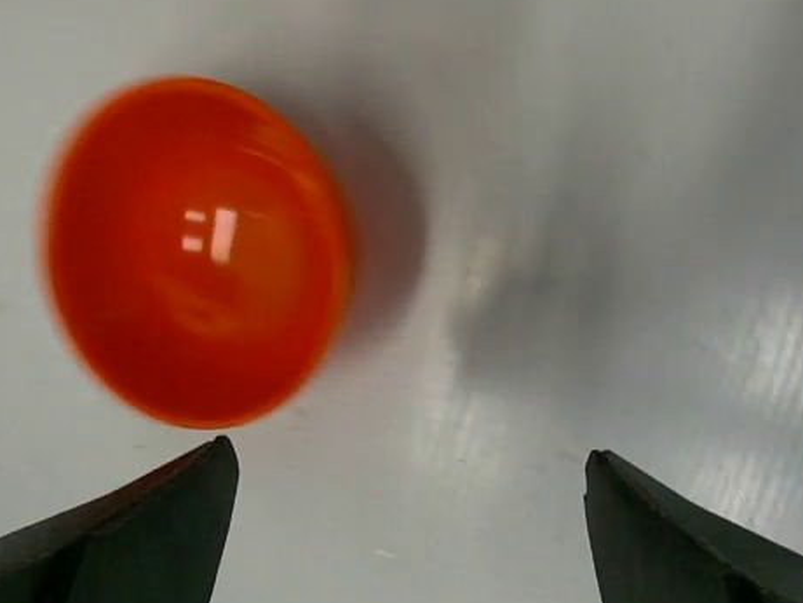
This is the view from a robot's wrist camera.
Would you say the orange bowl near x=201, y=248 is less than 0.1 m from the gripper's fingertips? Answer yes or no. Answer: no
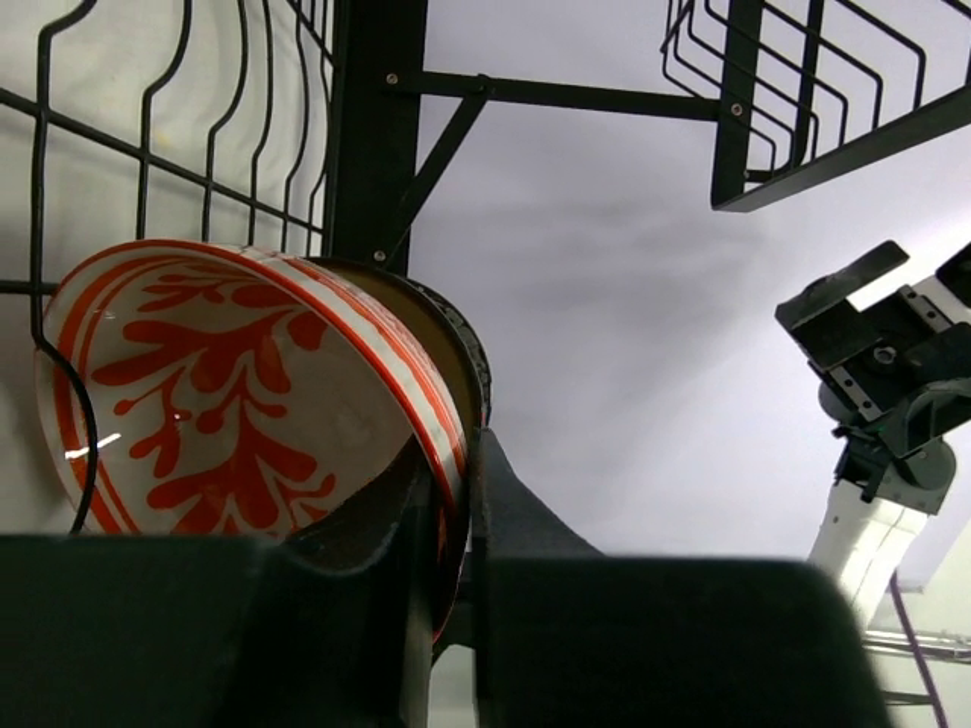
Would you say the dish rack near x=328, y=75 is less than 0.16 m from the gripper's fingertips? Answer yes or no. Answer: no
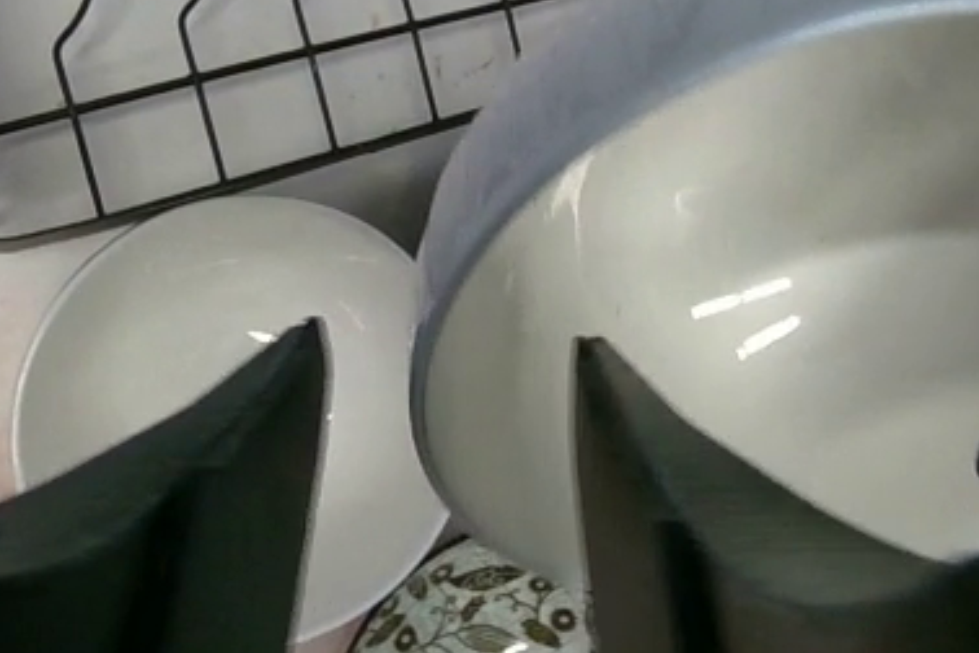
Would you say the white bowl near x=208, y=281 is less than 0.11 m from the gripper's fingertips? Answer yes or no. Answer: no
